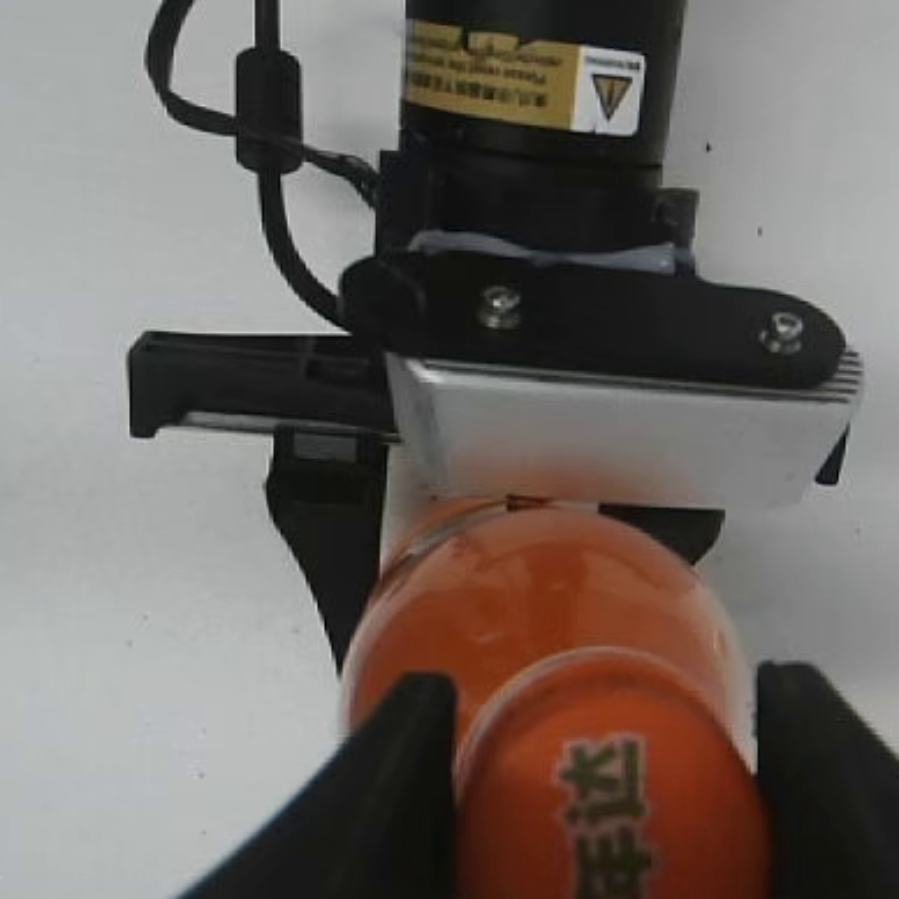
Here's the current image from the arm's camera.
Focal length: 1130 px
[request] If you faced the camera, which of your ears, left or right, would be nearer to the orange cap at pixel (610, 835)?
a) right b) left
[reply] b
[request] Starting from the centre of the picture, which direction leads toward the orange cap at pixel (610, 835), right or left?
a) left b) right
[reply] b
